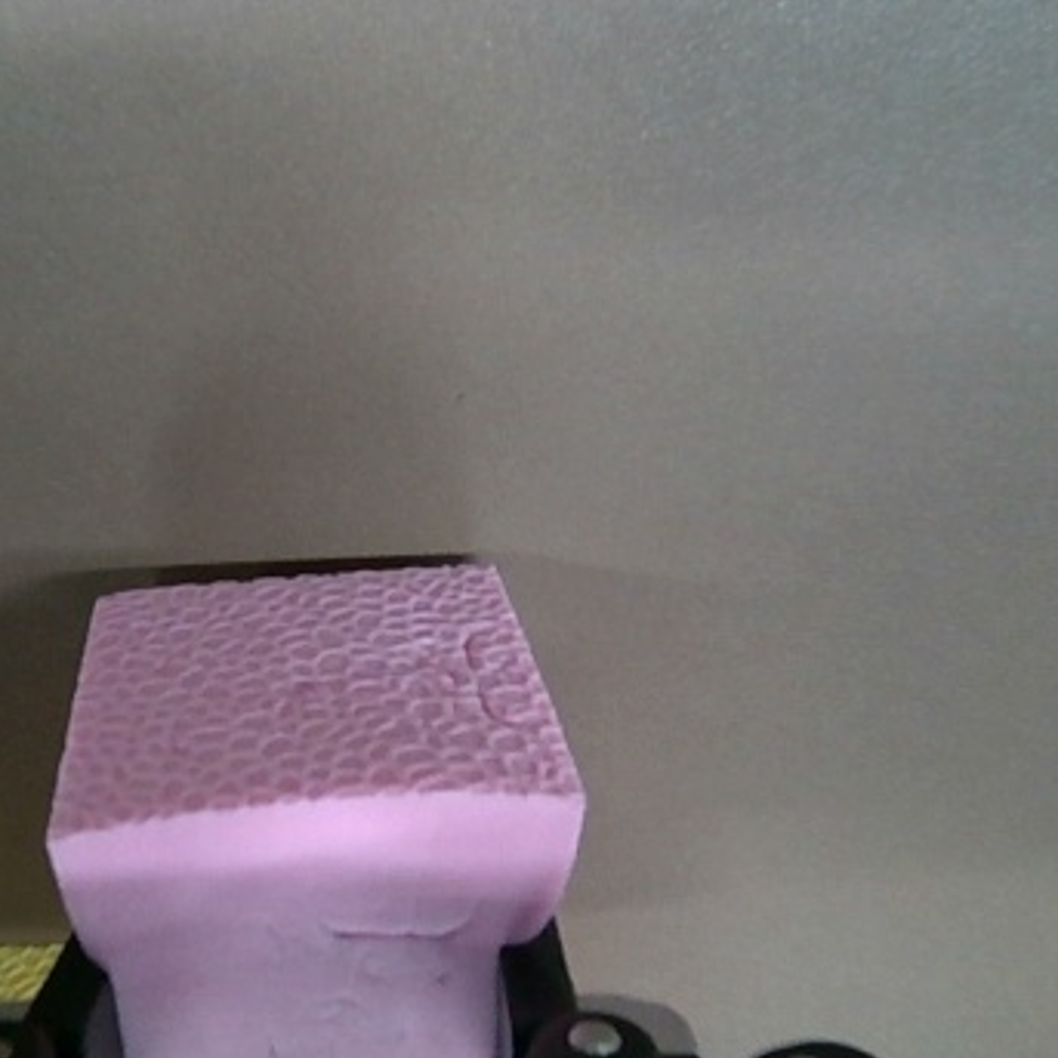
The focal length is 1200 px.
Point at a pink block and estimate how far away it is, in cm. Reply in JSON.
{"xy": [319, 797], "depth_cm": 12.6}
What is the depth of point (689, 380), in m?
0.178
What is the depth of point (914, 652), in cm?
19.5
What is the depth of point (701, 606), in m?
0.192
